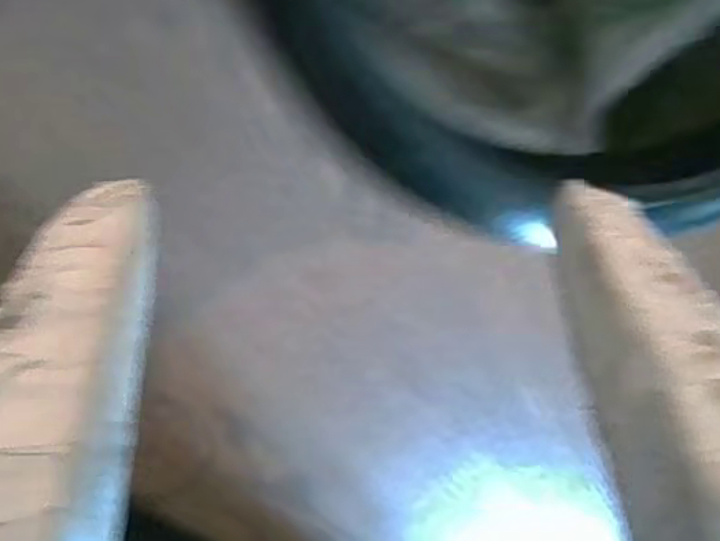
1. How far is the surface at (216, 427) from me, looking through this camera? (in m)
0.658 m
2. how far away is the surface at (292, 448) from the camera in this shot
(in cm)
69.2 cm
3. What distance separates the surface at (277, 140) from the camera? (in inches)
22.1 in
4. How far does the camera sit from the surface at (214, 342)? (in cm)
62.1 cm
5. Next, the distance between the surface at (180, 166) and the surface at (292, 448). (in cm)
25.8 cm
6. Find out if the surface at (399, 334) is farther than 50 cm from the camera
yes
